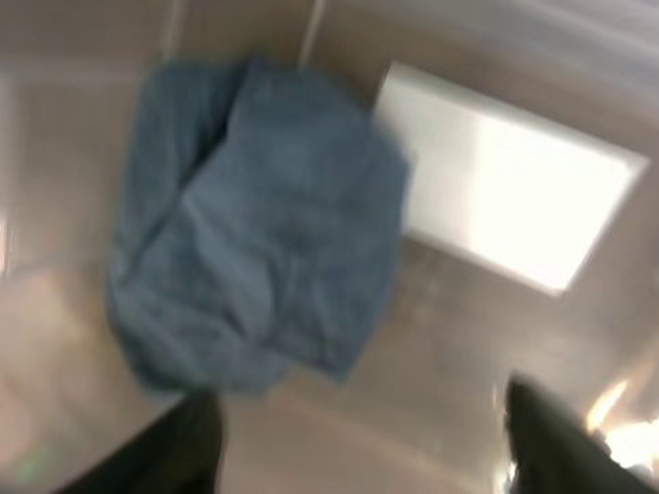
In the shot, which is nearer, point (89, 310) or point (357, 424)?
point (357, 424)

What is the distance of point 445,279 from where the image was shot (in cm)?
25.4

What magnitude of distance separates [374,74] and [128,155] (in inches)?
5.16

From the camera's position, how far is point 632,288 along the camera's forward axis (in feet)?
0.75

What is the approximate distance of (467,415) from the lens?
276mm

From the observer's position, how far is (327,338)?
228 mm

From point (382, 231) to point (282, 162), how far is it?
0.06 metres

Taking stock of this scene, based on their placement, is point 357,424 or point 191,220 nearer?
point 191,220

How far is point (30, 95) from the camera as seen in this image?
290mm

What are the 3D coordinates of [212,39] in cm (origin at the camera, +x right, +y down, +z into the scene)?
(-6.5, -11.5, 24.8)

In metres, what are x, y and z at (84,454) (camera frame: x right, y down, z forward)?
(-0.205, 0.174, 0.378)

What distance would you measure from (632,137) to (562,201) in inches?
1.67

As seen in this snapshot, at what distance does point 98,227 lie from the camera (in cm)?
30.7

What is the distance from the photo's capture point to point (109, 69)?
0.27m

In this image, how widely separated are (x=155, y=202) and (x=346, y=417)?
18.5 centimetres

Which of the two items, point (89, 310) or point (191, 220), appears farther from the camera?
point (89, 310)

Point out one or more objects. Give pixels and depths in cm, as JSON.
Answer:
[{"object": "garment", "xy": [254, 218], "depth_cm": 20.5}]

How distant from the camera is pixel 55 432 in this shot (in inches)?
14.94
